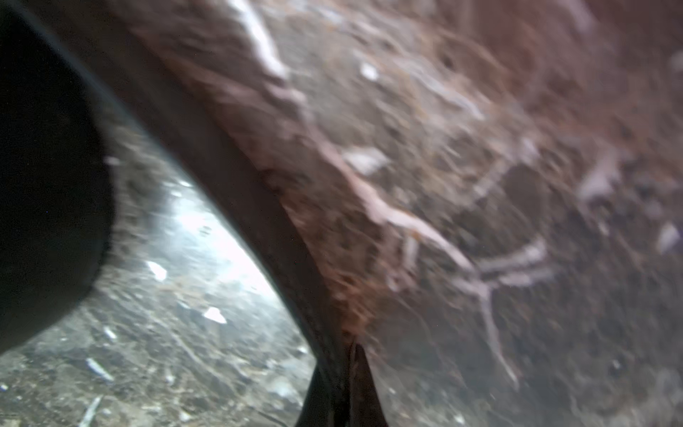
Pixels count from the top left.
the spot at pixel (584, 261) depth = 8.3 centimetres
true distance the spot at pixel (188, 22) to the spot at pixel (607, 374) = 19.0 centimetres
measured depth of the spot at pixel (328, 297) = 9.1 centimetres
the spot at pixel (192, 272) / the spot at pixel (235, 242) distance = 2.2 centimetres
